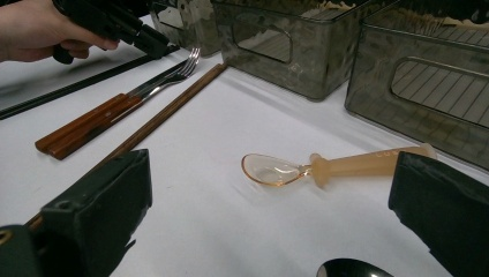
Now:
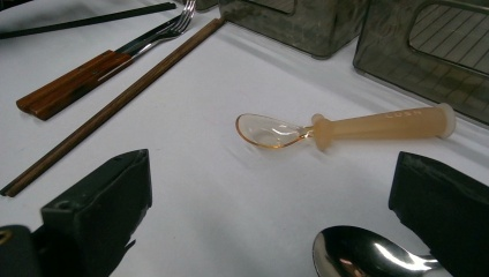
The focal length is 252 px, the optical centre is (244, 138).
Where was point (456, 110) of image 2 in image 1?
[438, 148]
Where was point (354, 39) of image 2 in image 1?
[344, 83]
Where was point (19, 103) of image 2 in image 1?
[37, 144]
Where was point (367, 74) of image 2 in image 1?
[357, 115]
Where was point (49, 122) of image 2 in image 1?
[64, 162]
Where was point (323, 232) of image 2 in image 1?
[325, 265]
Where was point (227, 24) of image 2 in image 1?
[230, 69]
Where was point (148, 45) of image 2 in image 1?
[156, 88]
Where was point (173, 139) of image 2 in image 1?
[183, 177]
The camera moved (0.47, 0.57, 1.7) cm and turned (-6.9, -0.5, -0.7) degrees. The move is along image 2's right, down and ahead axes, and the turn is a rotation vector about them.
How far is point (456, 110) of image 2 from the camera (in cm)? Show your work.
Match in image 1: (438, 148)
Lens distortion: small
Without the rotation = (438, 148) rotated by (6.9, 0.5, 0.7) degrees = (442, 120)
Parallax in x = 442 - 456 = -14 px
Pixels from centre = 442 - 244 = 198 px
Depth = (focal length · move right - pixels from centre · move ahead) / parallax = (252 · 0.47 - 198 · 1.7) / (-14) = (118.44 - 336.6) / (-14) = -218.16 / (-14) = 15.6 cm
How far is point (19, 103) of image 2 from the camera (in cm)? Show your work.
Match in image 1: (37, 144)
Lens distortion: small
Without the rotation = (37, 144) rotated by (6.9, 0.5, 0.7) degrees = (40, 111)
Parallax in x = 40 - 19 = 21 px
Pixels from centre = 40 - 244 = -204 px
Depth = (focal length · move right - pixels from centre · move ahead) / parallax = (252 · 0.47 - (-204) · 1.7) / 21 = (118.44 - (-346.8)) / 21 = 465.24 / 21 = 22.2 cm
